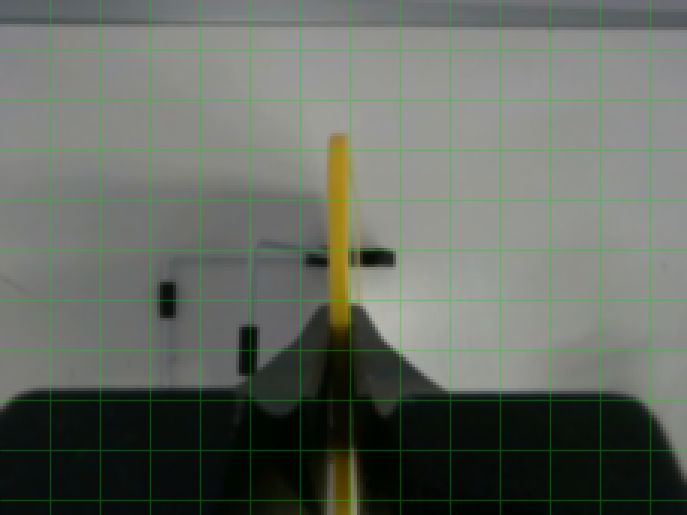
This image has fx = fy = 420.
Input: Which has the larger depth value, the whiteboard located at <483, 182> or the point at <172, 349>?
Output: whiteboard located at <483, 182>
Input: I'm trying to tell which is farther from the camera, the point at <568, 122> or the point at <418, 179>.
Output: point at <568, 122>
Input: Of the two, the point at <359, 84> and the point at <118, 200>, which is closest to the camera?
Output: point at <118, 200>
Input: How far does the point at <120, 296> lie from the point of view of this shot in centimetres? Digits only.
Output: 30.4
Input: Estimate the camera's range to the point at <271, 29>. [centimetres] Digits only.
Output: 35.2
